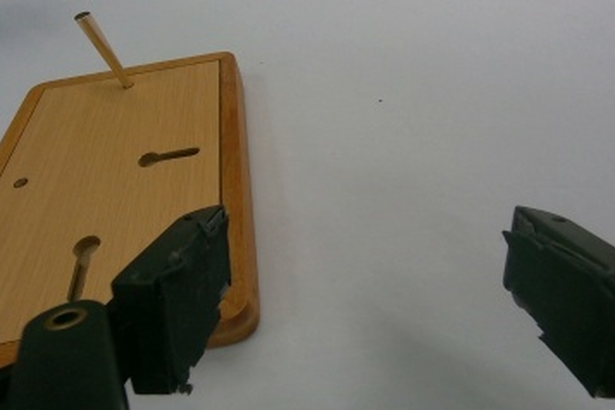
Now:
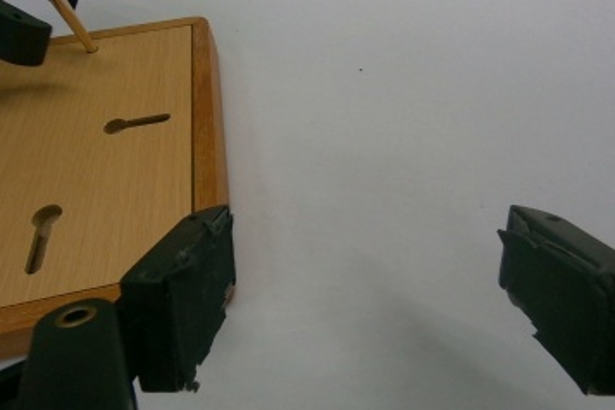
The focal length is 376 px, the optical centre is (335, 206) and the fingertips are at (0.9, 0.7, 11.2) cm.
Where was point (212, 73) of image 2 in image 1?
[239, 107]
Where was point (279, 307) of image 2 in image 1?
[301, 338]
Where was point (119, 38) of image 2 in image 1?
[152, 74]
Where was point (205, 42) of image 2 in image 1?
[232, 76]
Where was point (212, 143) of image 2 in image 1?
[239, 176]
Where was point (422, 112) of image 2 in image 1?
[439, 137]
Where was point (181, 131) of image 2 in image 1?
[210, 164]
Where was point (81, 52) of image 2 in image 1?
[118, 88]
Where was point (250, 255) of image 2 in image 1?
[273, 286]
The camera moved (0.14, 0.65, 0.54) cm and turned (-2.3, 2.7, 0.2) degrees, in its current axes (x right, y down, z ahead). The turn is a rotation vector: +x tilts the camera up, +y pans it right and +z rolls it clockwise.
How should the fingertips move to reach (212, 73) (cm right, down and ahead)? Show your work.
In image 1: (239, 107)
Lens distortion: small
With the camera's turn undone = (239, 107) rotated by (2.3, -2.7, -0.2) degrees = (218, 90)
Shift in y = 90 − 73 = 17 px
Pixels from centre = 90 − 206 = -116 px
Depth = (focal length × move down − pixels from centre × move ahead) ÷ shift = (376 × 0.65 − (-116) × 0.54) ÷ 17 = (244.4 − (-62.64)) ÷ 17 = 307.04 ÷ 17 = 18.1 cm
Right of the camera = (x − centre x) × depth ÷ focal length = (212 − 335) × 18.1 ÷ 376 = -5.9 cm
Down from the camera = (y − centre y) × depth ÷ focal length = (73 − 206) × 18.1 ÷ 376 = -6.4 cm
Offset = (right, down, depth) − fingertips = (-5.9, -6.4, 18.1) − (0.9, 0.7, 11.2) = (-6.8, -7.1, 6.9) cm
Would the fingertips close on that exact spot? no
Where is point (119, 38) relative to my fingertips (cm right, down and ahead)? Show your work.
In image 1: (152, 74)
Lens distortion: small
With the camera's turn undone = (152, 74) rotated by (2.3, -2.7, -0.2) degrees = (126, 54)
Shift in y = 54 − 38 = 16 px
Pixels from centre = 54 − 206 = -152 px
Depth = (focal length × move down − pixels from centre × move ahead) ÷ shift = (376 × 0.65 − (-152) × 0.54) ÷ 16 = (244.4 − (-82.08)) ÷ 16 = 326.48 ÷ 16 = 20.4 cm
Right of the camera = (x − centre x) × depth ÷ focal length = (119 − 335) × 20.4 ÷ 376 = -11.7 cm
Down from the camera = (y − centre y) × depth ÷ focal length = (38 − 206) × 20.4 ÷ 376 = -9.1 cm
Offset = (right, down, depth) − fingertips = (-11.7, -9.1, 20.4) − (0.9, 0.7, 11.2) = (-12.6, -9.8, 9.2) cm
Would the fingertips close on that exact spot? no
